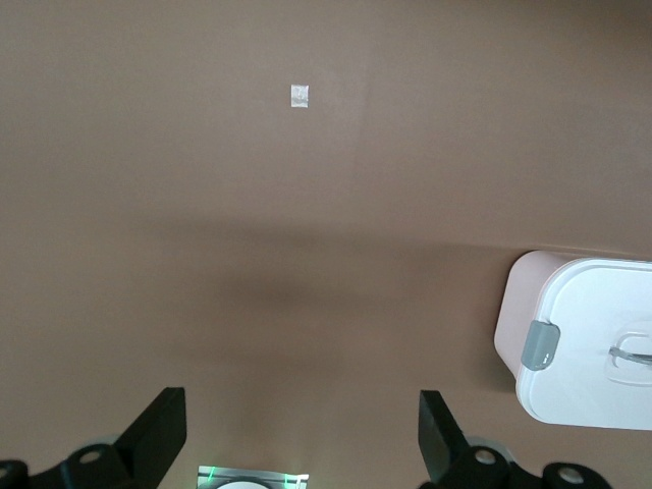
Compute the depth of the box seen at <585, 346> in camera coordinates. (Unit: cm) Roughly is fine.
51
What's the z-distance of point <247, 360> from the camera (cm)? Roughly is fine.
65
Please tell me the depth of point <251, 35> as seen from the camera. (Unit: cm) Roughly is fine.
52
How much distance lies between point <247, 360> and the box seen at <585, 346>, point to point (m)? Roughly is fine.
0.49
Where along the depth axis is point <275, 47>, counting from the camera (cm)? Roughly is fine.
53
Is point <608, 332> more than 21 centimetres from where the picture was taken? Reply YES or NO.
YES.
